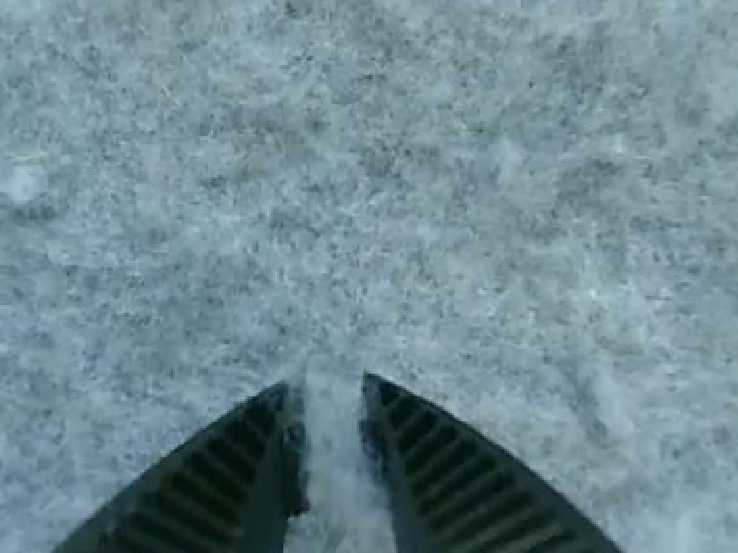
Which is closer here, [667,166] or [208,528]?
[208,528]

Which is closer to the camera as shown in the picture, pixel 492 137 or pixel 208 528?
pixel 208 528

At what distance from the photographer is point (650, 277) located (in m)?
0.13

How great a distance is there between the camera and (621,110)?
13.1 cm

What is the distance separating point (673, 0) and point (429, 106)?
0.129 feet

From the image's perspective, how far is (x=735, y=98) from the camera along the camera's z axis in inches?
5.12

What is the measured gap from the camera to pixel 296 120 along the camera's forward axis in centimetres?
13.3

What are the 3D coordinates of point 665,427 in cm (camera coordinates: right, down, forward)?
(4.3, 2.2, 12.8)

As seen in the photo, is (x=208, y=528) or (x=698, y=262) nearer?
(x=208, y=528)

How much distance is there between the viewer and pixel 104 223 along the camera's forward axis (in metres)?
0.13

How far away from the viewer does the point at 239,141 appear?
0.13m

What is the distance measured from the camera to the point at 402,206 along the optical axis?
0.13 m

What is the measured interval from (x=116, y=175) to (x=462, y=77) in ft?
0.18

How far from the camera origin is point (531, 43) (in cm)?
13.2

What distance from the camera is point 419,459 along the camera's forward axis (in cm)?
10.8

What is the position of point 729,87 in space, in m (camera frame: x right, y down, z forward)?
(0.053, -0.028, 0.130)

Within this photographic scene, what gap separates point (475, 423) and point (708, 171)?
2.00 inches

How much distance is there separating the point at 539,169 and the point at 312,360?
0.04m

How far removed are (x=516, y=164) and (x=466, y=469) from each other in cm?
4.9

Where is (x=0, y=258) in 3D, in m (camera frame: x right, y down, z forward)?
(-0.057, -0.003, 0.135)

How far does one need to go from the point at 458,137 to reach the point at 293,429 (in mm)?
50
